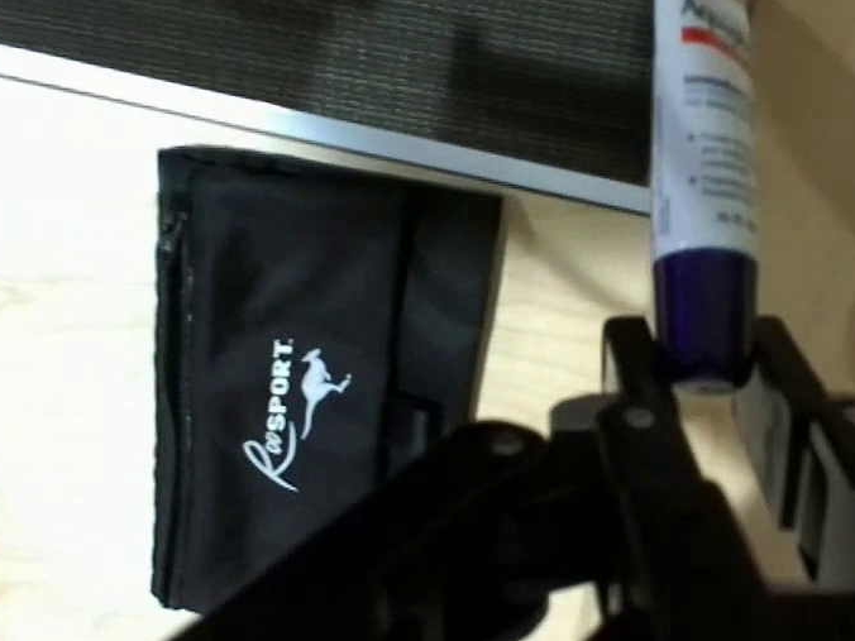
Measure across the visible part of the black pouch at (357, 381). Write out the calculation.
Physical size ≈ 10.0 cm
Opposite edges: (157, 379), (476, 383)
Size in pixels = √((476 − 157)² + (383 − 379)²) = 319 px
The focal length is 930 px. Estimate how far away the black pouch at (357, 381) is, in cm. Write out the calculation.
Depth = focal length × physical size / size in pixels = 930 × 10.0 / 319 = 29.2 cm
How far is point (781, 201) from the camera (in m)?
0.208
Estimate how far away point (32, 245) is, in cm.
30.3
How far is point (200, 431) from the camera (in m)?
0.299
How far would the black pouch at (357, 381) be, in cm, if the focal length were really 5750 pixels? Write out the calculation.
Depth = focal length × physical size / size in pixels = 5750 × 10.0 / 319 = 180.3 cm
